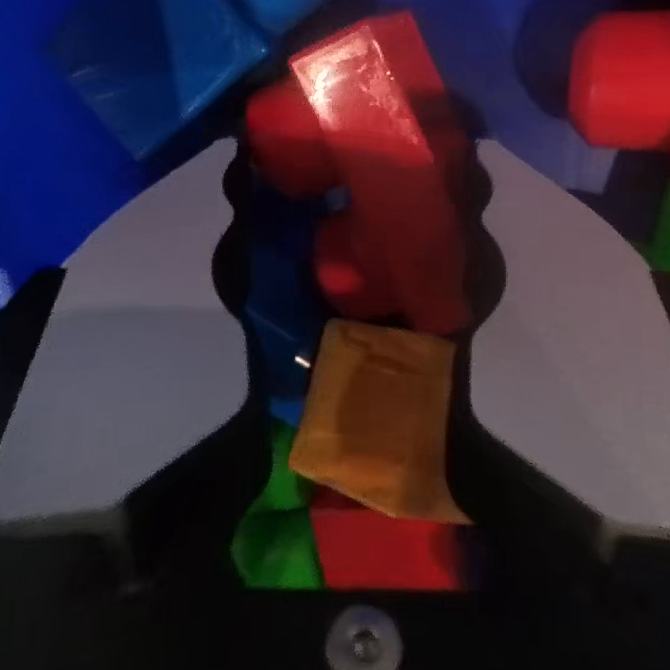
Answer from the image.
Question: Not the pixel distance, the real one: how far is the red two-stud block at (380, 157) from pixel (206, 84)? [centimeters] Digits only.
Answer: 3.7

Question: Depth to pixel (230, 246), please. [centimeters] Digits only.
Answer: 9.9

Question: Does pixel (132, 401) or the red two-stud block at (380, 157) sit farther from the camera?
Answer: red two-stud block at (380, 157)

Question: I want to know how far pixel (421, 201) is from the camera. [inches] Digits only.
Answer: 4.8

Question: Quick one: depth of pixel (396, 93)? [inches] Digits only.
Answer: 4.4

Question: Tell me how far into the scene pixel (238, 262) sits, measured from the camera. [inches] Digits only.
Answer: 4.1

